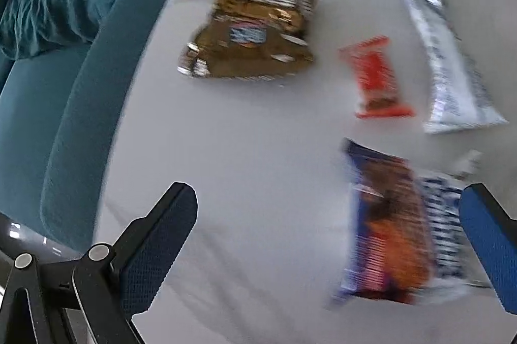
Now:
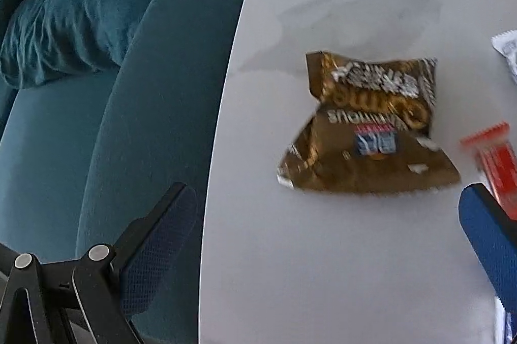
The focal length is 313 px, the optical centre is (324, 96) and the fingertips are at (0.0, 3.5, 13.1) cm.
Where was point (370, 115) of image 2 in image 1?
[252, 19]
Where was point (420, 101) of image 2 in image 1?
[295, 10]
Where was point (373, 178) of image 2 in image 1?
[245, 63]
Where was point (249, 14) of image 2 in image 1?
out of view
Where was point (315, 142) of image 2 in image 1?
[203, 36]
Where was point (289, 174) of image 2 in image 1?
[185, 63]
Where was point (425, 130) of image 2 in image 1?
[299, 33]
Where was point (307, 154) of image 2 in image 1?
[199, 46]
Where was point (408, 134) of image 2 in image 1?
[279, 32]
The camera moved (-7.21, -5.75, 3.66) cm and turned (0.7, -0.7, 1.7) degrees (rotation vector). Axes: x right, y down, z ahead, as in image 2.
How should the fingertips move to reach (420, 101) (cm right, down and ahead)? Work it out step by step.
In image 1: (295, 10)
Lens distortion: small
Without the rotation = (295, 10) rotated by (-0.7, 0.7, -1.7) degrees = (296, 15)
Disparity in x = 296 - 420 = -124 px
Pixels from centre = 296 - 324 = -28 px
Depth = (focal length · move right - pixels from centre · move ahead) / disparity = (313 · (-7.21) - (-28) · 3.66) / (-124) = (-2256.73 - (-102.48)) / (-124) = -2154.25 / (-124) = 17.4 cm
Right of the camera ≈ 5.5 cm
Down from the camera ≈ 0.3 cm
Offset = (right, down, depth) - fingertips = (5.5, 0.3, 17.4) - (0.0, 3.5, 13.1) = (5.5, -3.2, 4.3) cm
Between the fingers? no
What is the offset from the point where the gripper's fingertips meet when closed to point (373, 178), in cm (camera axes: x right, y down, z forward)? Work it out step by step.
In image 1: (245, 63)
Lens distortion: small
Without the rotation = (245, 63) rotated by (-0.7, 0.7, -1.7) degrees = (248, 69)
Disparity in x = 248 - 373 = -125 px
Pixels from centre = 248 - 324 = -76 px
Depth = (focal length · move right - pixels from centre · move ahead) / disparity = (313 · (-7.21) - (-76) · 3.66) / (-125) = (-2256.73 - (-278.16)) / (-125) = -1978.57 / (-125) = 15.8 cm
Right of the camera ≈ 2.6 cm
Down from the camera ≈ 4.3 cm
Offset = (right, down, depth) - fingertips = (2.6, 4.3, 15.8) - (0.0, 3.5, 13.1) = (2.6, 0.8, 2.7) cm
Between the fingers? no
